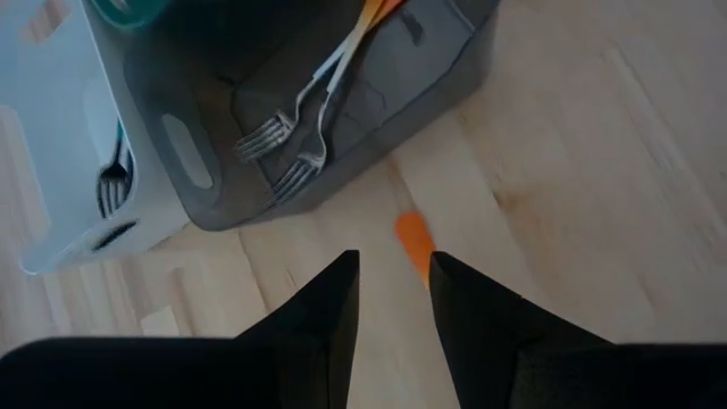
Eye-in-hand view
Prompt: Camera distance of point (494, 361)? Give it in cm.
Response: Estimated at 6.6 cm.

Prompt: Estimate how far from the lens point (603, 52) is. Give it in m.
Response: It's about 0.206 m away.

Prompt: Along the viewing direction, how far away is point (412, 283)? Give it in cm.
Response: That's 23.6 cm.

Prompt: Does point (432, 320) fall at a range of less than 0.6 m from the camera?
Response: Yes.

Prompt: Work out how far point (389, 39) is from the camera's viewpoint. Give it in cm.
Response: I'd estimate 25.0 cm.

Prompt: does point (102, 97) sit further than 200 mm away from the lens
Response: Yes.

